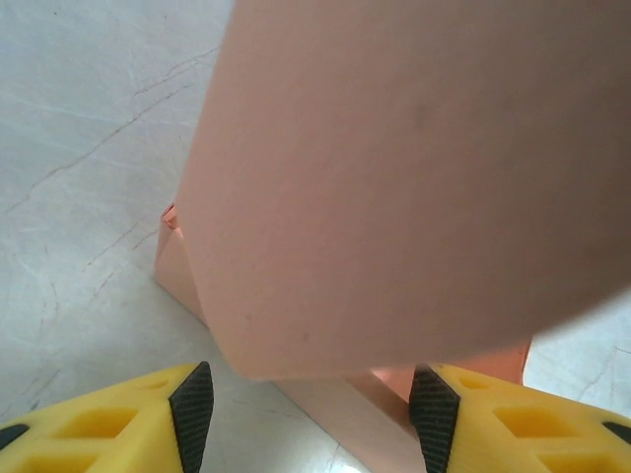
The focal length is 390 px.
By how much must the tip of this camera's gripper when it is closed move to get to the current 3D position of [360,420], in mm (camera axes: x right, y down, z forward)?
(13, 14, 10)

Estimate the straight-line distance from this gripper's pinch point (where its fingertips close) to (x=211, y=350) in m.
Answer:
0.038

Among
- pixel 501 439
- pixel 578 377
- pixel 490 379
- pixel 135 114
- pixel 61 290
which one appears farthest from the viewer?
pixel 578 377

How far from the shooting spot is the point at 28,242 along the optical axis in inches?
4.11

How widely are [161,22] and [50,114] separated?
0.058 meters

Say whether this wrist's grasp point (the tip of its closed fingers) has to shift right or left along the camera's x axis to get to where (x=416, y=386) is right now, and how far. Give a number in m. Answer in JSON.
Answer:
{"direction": "right", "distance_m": 0.024}

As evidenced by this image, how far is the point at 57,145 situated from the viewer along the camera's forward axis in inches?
4.55

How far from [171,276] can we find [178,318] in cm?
1.5

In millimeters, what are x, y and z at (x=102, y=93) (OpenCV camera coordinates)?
(-69, -48, 127)

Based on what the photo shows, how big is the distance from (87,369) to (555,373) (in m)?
0.191

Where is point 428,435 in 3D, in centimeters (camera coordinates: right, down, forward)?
(2.6, 4.3, 8.4)

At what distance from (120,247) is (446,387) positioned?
95 millimetres

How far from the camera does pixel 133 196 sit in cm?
12.1

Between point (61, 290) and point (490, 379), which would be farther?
point (61, 290)

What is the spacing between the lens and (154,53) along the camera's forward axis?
14.1 cm

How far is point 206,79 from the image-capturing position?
14.7 centimetres

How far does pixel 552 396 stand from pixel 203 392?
0.071 m

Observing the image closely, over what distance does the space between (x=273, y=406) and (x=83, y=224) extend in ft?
0.257

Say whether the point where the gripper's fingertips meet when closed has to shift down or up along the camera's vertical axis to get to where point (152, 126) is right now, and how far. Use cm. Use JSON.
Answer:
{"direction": "up", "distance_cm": 7.3}

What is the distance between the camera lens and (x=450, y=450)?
0.072 metres

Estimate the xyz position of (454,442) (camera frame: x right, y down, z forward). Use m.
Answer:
(0.026, 0.037, 0.070)

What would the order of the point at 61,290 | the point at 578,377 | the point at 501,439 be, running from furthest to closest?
the point at 578,377 → the point at 61,290 → the point at 501,439

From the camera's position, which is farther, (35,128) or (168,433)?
(35,128)

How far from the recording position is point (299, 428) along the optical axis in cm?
12.0

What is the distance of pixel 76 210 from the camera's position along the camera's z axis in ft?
0.368

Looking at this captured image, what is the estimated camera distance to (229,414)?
11.2 centimetres

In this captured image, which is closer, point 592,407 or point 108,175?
point 592,407
